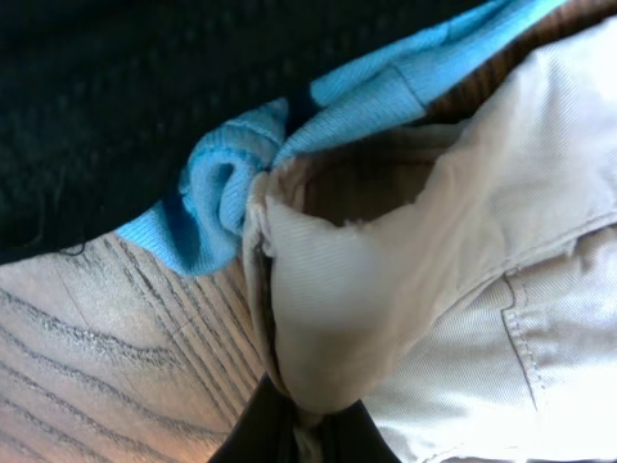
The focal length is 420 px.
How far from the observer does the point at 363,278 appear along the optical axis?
0.076m

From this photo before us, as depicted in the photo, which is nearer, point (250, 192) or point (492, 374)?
point (250, 192)

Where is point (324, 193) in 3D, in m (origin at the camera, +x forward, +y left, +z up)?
(0.087, -0.003, 0.008)

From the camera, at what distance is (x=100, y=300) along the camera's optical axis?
0.098 m

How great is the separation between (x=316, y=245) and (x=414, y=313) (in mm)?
32

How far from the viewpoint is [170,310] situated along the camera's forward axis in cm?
10.1

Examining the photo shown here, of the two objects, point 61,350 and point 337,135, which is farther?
point 61,350

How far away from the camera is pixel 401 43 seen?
0.228 ft

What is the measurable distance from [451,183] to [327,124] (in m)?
0.028

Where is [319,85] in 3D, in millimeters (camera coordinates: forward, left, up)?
(72, -2, 25)

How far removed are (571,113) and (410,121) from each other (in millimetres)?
35

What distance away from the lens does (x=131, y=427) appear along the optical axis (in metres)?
0.111

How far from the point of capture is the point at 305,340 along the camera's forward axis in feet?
0.257

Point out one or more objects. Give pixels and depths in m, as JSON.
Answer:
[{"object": "black garment", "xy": [68, 104], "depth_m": 0.056}, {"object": "bunched light-blue garment", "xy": [223, 193], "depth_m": 0.076}, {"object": "khaki shorts", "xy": [570, 257], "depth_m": 0.099}, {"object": "wooden bench", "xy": [57, 360], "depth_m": 0.103}]

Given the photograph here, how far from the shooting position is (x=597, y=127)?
0.089 metres

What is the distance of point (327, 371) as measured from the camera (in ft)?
0.259
